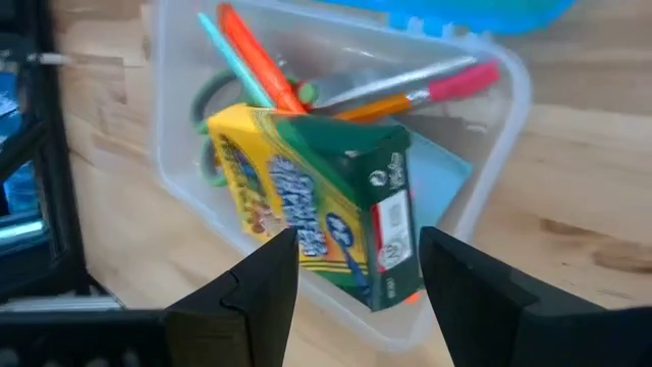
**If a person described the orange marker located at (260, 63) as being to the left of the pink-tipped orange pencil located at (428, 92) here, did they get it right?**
yes

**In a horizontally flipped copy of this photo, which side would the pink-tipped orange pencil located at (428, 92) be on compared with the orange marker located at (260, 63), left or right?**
left

